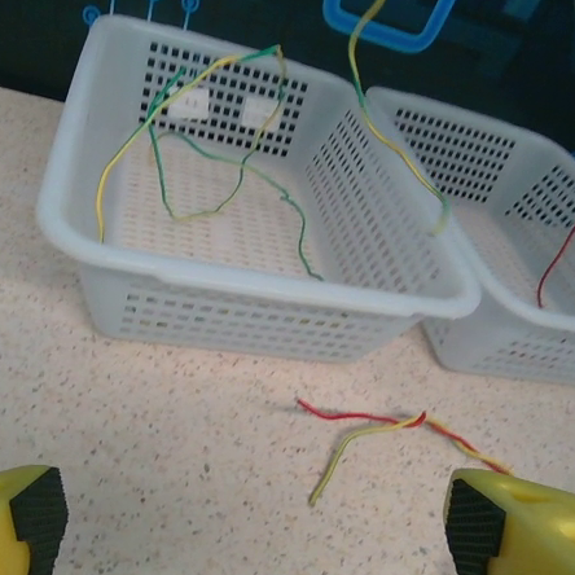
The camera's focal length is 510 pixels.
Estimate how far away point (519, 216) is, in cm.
60.2
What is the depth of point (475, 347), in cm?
37.3
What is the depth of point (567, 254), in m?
0.535
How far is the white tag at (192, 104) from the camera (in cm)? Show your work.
Physical size ≈ 3.8 cm
Opposite edges: (171, 104), (209, 104)
Size in the image = 209 - 171 = 38 px
Depth = focal length · physical size / size in the image = 510 · 3.8 / 38 = 51.0 cm
